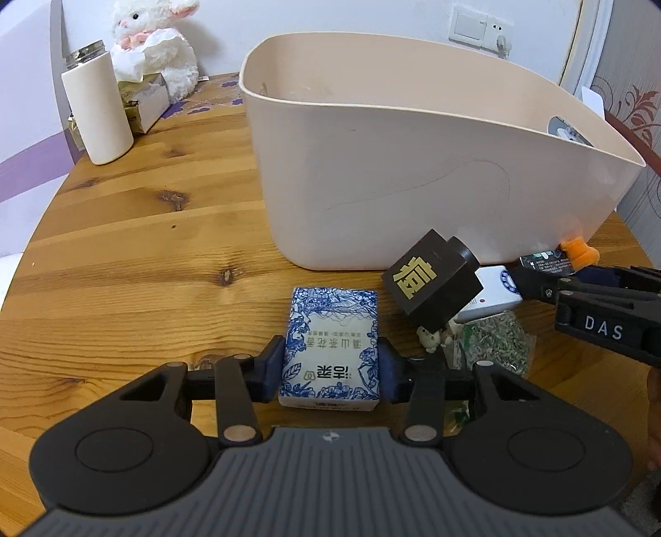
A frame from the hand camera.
Input: depth from camera for point x=201, y=43
Output: 42.3 centimetres
Input: If you measured from the camera, would point x=169, y=283 or point x=357, y=20 be closer?
Output: Point x=169, y=283
Input: Range to point x=526, y=134?
Output: 10.6 centimetres
